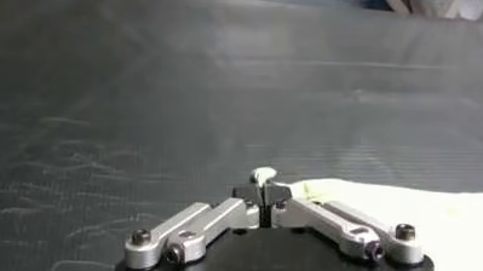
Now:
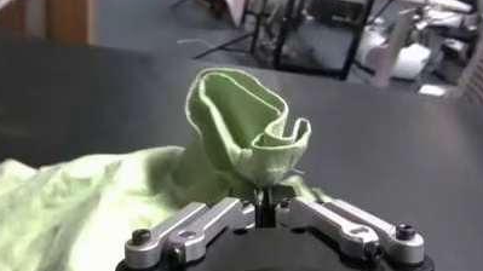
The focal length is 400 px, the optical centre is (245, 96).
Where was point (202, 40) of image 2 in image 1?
out of view
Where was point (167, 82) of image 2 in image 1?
[350, 64]
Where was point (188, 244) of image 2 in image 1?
moved
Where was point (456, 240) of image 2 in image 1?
out of view
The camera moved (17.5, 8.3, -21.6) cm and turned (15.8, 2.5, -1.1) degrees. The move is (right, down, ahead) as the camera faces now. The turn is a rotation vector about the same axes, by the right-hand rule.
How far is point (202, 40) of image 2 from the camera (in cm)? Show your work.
In image 1: out of view, so can't triangulate
Depth by eye ≈ 287.2 cm
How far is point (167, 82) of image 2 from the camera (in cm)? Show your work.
In image 1: (350, 64)
Lens distortion: small
With the camera's turn undone = (350, 64) rotated by (-15.8, -2.5, 1.1) degrees = (333, 177)
Disparity in x = 333 - 167 = 166 px
Pixels from centre = 333 - 245 = 88 px
Depth = (focal length · move right - pixels from centre · move ahead) / disparity = (400 · 17.5 - 88 · (-21.6)) / 166 = (7000 - (-1900.8)) / 166 = 8900.8 / 166 = 53.6 cm
